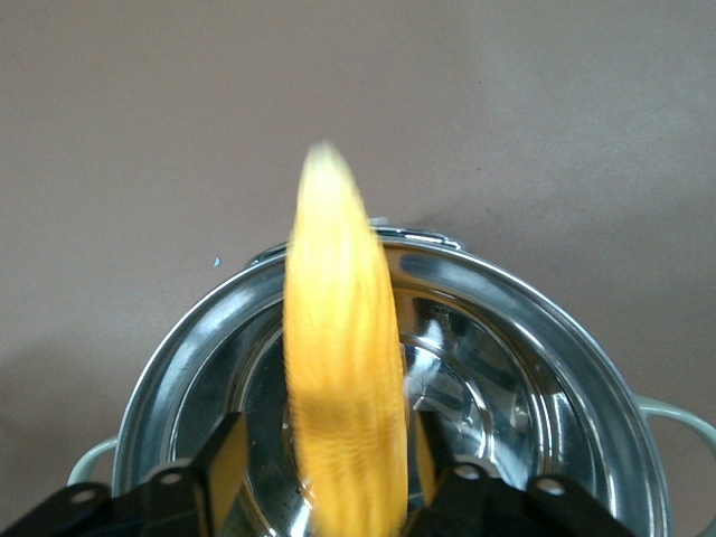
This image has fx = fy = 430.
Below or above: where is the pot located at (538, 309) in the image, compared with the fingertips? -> The pot located at (538, 309) appears above the fingertips in the image.
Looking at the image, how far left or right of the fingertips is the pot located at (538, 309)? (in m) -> Should be 0.084 m right.
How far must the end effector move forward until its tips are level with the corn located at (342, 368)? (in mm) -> Roughly 12 mm.
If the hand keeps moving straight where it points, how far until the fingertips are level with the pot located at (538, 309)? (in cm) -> Roughly 1.7 cm.
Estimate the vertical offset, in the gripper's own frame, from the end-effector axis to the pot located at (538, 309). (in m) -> Move the gripper 0.042 m up.
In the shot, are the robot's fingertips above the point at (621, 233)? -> No.
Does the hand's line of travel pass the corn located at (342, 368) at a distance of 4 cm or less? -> yes
